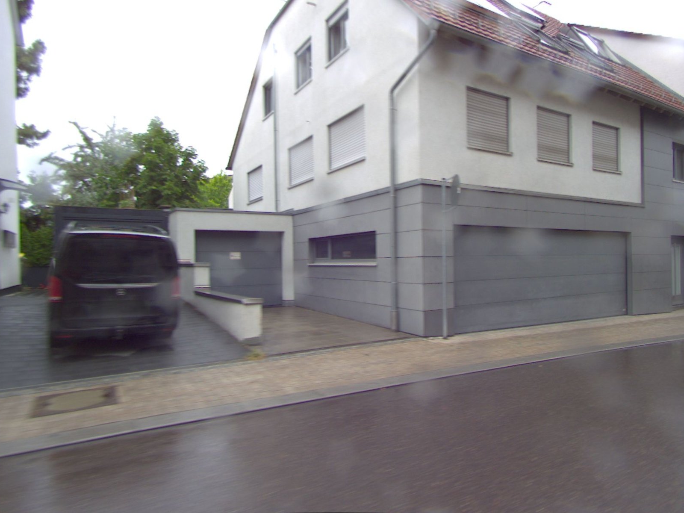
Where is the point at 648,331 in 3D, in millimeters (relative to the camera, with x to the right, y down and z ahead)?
(6777, 1598, 9358)

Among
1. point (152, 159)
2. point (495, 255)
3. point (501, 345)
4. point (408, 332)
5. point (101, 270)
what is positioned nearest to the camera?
point (101, 270)

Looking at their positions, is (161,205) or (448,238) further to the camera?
(161,205)

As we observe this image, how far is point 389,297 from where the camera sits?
343 inches

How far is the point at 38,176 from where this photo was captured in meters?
18.1

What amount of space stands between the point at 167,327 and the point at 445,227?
544 centimetres

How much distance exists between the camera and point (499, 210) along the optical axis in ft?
30.5

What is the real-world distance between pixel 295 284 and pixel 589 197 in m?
8.54

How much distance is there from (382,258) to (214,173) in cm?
3245

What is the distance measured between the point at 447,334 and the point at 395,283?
1.42 meters

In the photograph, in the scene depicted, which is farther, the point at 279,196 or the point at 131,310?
the point at 279,196

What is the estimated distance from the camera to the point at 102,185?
17233 mm

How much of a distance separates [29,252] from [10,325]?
32.1 ft

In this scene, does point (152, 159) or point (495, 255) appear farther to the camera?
point (152, 159)

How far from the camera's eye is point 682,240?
570 inches

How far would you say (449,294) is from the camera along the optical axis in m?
8.53

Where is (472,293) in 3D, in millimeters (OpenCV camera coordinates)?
(2797, 770, 9046)

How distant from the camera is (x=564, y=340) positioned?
26.6 ft

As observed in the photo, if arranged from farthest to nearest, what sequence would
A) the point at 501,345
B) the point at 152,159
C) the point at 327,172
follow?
the point at 152,159 → the point at 327,172 → the point at 501,345

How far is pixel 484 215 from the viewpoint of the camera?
357 inches

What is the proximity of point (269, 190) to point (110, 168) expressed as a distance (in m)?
8.27

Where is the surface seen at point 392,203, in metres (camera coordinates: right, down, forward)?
(1.05, -1.05, 8.73)

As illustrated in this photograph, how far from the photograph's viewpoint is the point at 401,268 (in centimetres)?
858
